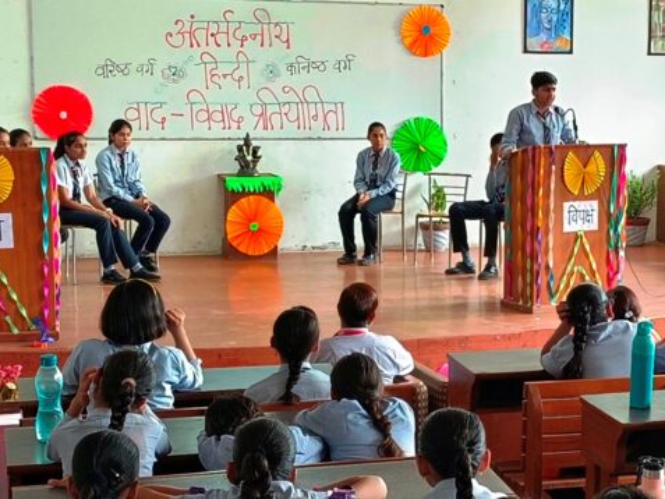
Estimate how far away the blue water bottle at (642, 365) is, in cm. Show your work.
Opposite edges: (645, 320), (640, 410)
Actual span: about 27.3 cm
Span in the image = sqrt((645 - 640)^2 + (410 - 320)^2) = 90 px
Focal length: about 1100 px
Depth = focal length * actual span / span in the image = 1100 * 27.3 / 90 = 333.7 cm
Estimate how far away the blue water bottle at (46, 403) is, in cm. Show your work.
Opposite edges: (46, 353), (45, 443)
Actual span: about 27.2 cm
Span in the image = sqrt((46 - 45)^2 + (443 - 353)^2) = 90 px
Depth = focal length * actual span / span in the image = 1100 * 27.2 / 90 = 332.4 cm
